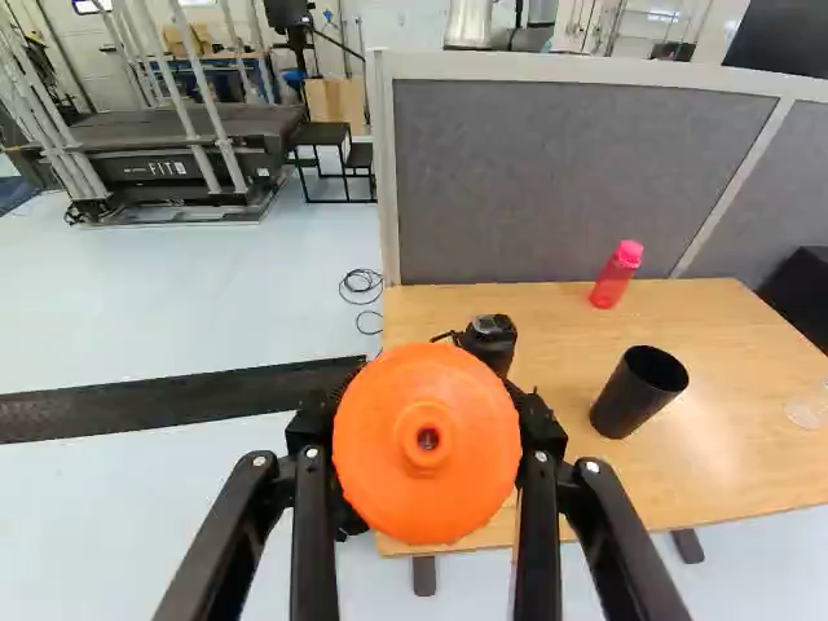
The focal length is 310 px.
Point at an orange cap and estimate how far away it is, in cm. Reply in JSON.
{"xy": [427, 432], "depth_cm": 10.1}
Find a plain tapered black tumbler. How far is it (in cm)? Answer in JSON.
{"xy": [648, 388], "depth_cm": 43.4}
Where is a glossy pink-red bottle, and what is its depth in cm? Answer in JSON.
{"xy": [619, 271], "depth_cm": 71.0}
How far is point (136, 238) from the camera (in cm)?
227.5
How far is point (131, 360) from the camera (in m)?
1.48
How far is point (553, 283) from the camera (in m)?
0.86
